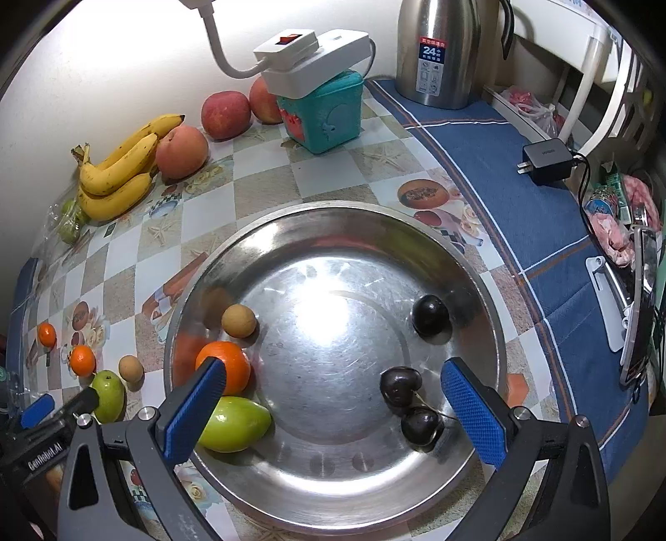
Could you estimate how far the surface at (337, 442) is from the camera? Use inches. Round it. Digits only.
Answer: 6
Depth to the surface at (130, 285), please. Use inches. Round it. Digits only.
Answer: 8
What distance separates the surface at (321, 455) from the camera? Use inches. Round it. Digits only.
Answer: 6
